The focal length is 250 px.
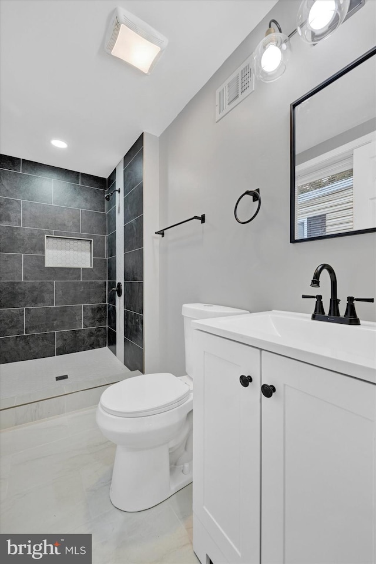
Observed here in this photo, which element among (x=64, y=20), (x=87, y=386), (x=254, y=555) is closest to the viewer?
(x=254, y=555)

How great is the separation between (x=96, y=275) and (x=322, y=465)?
10.2ft

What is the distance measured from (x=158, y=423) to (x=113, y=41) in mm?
1996

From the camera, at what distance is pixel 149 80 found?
66.1 inches

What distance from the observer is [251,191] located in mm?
1241

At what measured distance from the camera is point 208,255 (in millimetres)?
1629

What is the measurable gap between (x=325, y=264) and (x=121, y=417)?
3.34 ft

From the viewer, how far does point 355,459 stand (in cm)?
45

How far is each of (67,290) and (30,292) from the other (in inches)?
15.1

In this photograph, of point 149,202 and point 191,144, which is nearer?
point 191,144

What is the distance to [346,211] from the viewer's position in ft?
2.99

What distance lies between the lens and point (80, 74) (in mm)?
1624

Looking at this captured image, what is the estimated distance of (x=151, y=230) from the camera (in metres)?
2.23

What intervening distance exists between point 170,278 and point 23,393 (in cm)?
153

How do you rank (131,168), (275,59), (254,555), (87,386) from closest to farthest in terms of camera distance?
(254,555), (275,59), (87,386), (131,168)

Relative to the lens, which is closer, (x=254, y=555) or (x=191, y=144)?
(x=254, y=555)

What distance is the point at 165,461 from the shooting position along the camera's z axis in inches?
46.4

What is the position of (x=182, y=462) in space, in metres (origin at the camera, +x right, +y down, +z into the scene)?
(-0.03, 0.98, 1.34)

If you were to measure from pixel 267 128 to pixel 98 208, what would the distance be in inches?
99.2

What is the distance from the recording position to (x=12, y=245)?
2.71 meters

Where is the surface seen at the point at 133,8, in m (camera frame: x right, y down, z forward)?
(-0.27, -1.36, 1.22)

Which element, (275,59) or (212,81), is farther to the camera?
(212,81)

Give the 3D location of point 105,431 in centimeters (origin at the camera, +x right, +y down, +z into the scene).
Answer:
(-36, 64, 106)
